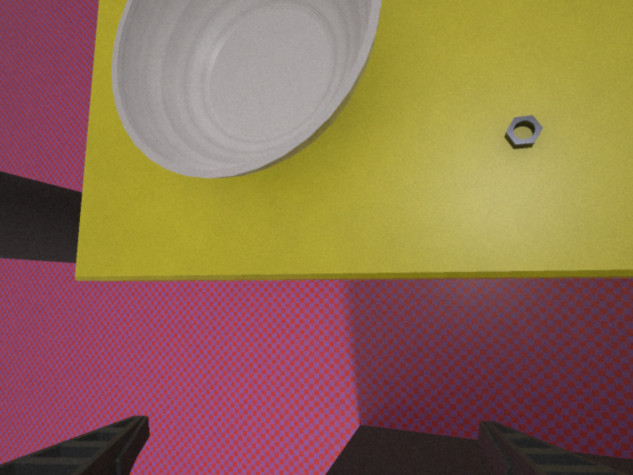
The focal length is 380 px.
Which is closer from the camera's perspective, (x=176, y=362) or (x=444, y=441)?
(x=444, y=441)

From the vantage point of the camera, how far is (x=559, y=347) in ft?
2.220

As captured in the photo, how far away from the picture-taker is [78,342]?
1.077 m

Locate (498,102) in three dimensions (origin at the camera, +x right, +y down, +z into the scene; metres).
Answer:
(0.065, -0.048, 0.135)

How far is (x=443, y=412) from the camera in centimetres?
72.8

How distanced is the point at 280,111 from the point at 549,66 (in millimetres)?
101

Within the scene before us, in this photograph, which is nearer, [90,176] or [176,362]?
[90,176]

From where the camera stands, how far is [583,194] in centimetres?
12.2

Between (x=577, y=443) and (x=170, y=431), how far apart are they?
2.854 ft

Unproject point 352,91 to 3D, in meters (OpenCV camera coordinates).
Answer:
(0.011, -0.047, 0.121)

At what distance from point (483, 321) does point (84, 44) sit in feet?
4.714

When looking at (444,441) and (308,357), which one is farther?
(308,357)

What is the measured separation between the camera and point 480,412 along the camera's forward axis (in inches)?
27.83

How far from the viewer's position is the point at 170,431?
935mm

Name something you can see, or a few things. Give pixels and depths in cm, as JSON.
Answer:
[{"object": "nut", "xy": [527, 123], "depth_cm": 12.8}, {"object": "bowl", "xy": [236, 77], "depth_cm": 17.1}]

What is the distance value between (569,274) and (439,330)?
672 mm

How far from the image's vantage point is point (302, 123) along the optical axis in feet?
0.506

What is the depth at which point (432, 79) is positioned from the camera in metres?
0.144
